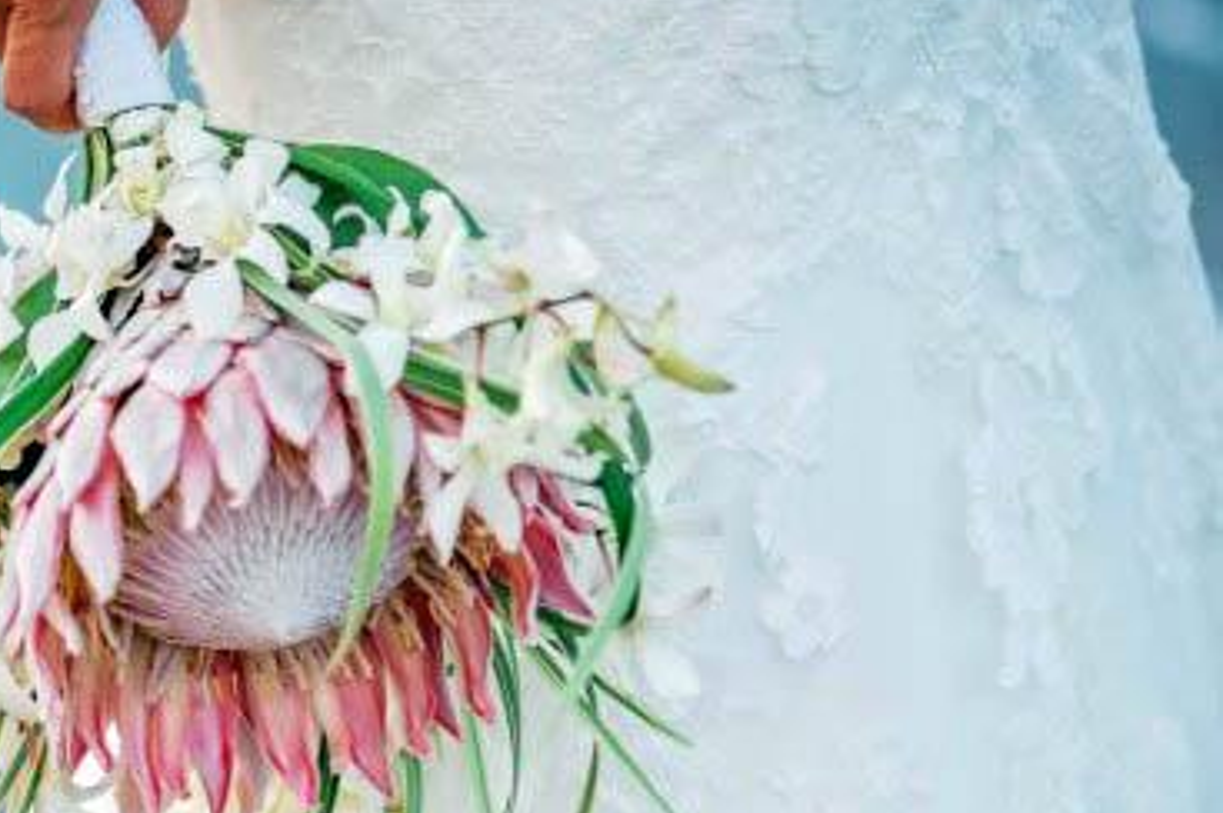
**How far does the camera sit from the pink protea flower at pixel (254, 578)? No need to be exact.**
1.01 m

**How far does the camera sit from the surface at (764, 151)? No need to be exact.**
1.18 m

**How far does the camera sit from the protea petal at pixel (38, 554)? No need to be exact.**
1.00 m

